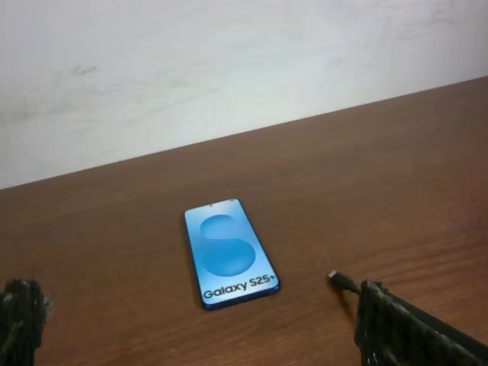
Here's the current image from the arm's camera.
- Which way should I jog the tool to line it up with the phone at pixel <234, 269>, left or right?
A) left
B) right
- B) right
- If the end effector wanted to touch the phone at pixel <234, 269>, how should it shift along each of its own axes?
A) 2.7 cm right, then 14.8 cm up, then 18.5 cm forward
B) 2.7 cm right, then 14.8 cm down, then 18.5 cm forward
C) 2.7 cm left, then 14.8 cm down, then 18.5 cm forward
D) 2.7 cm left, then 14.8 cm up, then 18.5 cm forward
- B) 2.7 cm right, then 14.8 cm down, then 18.5 cm forward
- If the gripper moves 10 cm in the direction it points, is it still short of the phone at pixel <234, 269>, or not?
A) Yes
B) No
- A) Yes
